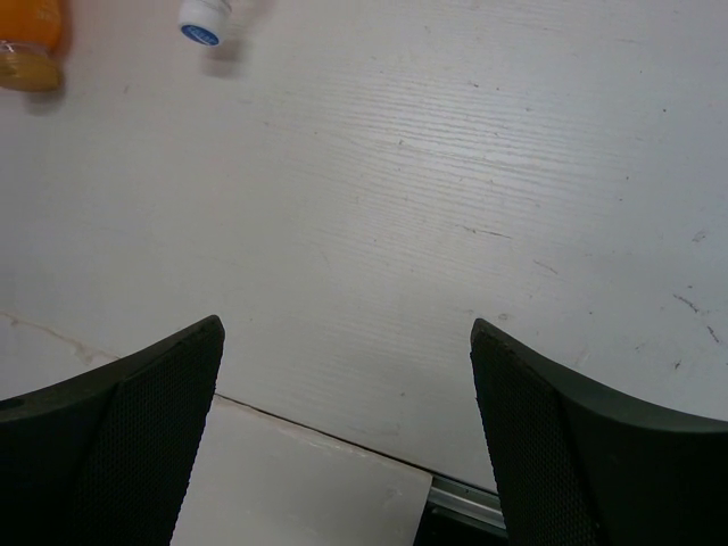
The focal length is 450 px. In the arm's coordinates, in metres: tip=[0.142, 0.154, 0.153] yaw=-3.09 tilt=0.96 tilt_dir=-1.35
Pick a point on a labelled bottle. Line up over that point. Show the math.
Labelled bottle: pixel (29, 22)
Going straight down, the gripper lands at: (407, 316)
Error right in the picture ≈ -0.267 m
Error up in the picture ≈ 0.209 m
Picture right, in the arm's axes = (cos(yaw), sin(yaw)) = (cos(-3.09), sin(-3.09)) = (-0.999, -0.052)
Picture up, in the arm's axes = (-sin(yaw), cos(yaw)) = (0.052, -0.999)
Move = error right × picture right + error up × picture up = -0.267 × (-0.999, -0.052) + 0.209 × (0.052, -0.999) = (0.278, -0.195) m
Target = tip + move = (0.142, 0.154) + (0.278, -0.195) = (0.420, -0.041) m
Distance to move = √(0.278² + (-0.195)²) = 0.340 m
Lined up already (within 0.02 m)? 0.340 ≥ 0.02, so no
